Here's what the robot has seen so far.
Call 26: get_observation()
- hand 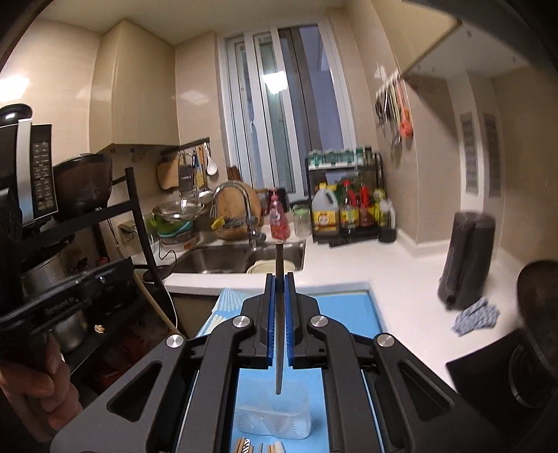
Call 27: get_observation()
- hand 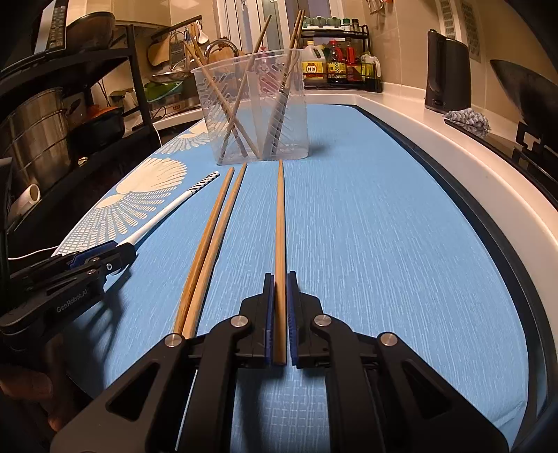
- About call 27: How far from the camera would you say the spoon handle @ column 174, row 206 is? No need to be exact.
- Depth: 22 cm.
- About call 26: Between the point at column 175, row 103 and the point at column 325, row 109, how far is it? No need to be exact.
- Around 97 cm, point to point.
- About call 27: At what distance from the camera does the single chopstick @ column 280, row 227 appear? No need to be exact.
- I'd say 17 cm.
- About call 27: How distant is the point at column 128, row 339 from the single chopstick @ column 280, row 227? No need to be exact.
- That's roughly 14 cm.
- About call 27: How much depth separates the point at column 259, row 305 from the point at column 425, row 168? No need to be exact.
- by 15 cm
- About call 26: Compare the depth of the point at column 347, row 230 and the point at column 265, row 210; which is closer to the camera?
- The point at column 347, row 230 is the nearer one.
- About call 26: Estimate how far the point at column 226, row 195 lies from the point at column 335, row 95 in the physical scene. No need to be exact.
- ~87 cm
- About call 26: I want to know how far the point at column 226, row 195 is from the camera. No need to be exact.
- 112 cm, roughly.
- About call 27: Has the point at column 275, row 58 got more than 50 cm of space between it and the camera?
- No.
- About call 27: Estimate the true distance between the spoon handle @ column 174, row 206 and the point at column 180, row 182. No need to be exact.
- Looks like 7 cm.
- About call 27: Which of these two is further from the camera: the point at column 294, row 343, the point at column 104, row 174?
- It would be the point at column 104, row 174.
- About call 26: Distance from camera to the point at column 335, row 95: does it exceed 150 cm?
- No.
